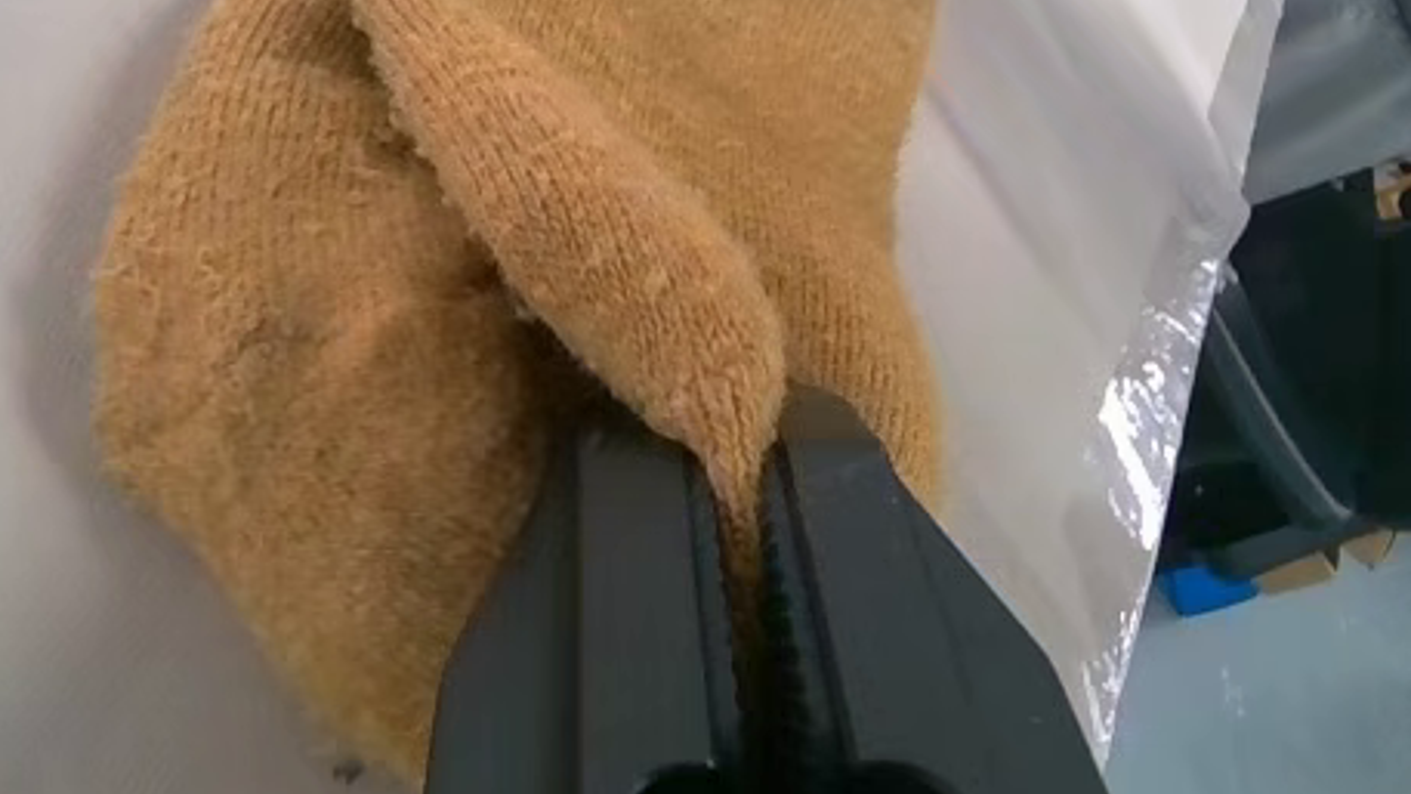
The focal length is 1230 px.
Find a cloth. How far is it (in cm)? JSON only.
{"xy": [538, 106], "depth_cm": 9.6}
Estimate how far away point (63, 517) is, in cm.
8.9
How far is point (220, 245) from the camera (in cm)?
9.6
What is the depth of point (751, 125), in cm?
14.0
